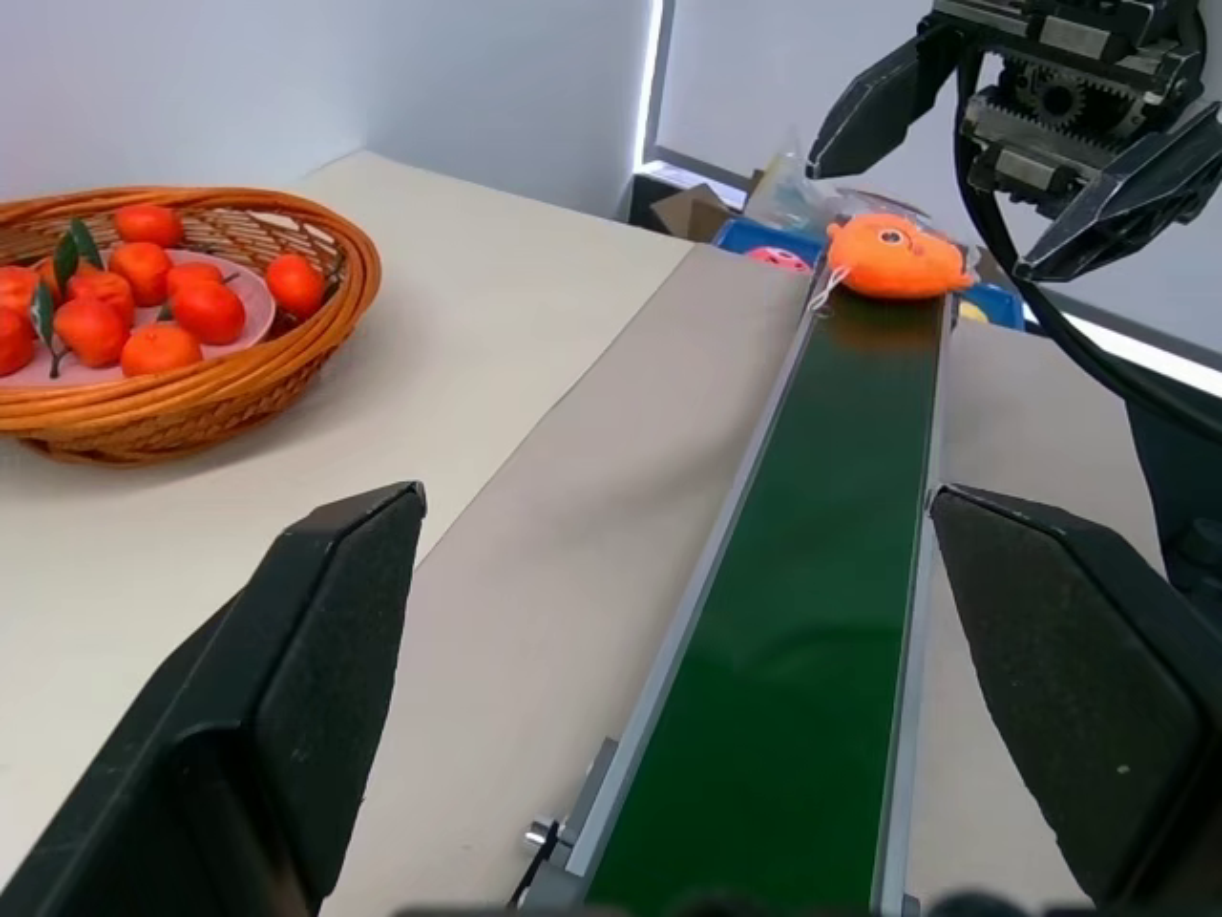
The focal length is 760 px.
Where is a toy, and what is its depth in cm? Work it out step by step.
Location: (890, 256)
Opposite edges: (827, 255), (965, 255)
Apparent size = 965 − 827 = 138 px
Physical size ≈ 9.2 cm
Depth = focal length × physical size / apparent size = 760 × 9.2 / 138 = 50.7 cm
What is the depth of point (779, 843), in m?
0.217
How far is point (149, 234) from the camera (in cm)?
48.1
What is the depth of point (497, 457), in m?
0.434
